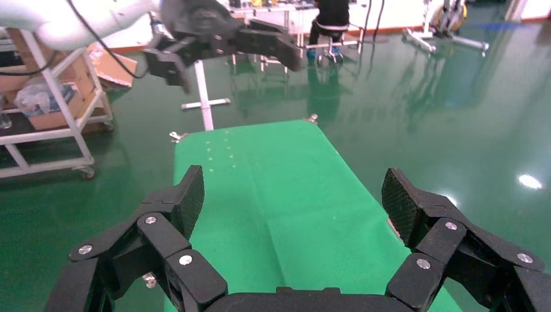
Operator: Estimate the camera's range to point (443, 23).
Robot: 4353 millimetres
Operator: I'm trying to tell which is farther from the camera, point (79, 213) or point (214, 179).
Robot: Point (79, 213)
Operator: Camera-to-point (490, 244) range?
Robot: 91 millimetres
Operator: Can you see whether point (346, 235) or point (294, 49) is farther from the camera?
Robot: Point (346, 235)
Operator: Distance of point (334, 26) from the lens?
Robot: 3555 millimetres
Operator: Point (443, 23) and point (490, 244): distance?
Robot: 5383 millimetres
